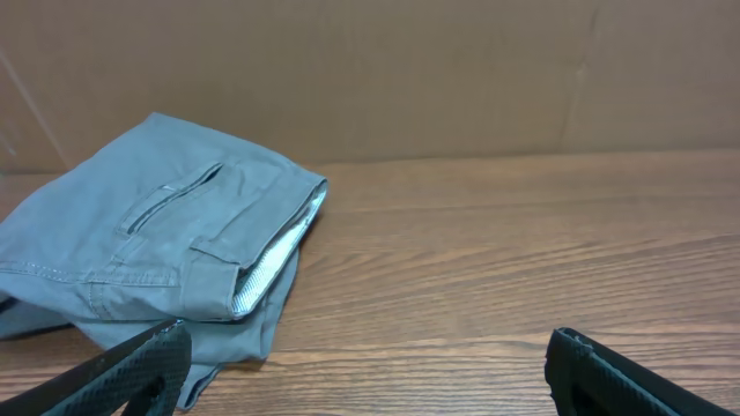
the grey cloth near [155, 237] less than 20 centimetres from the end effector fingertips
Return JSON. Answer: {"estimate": false}
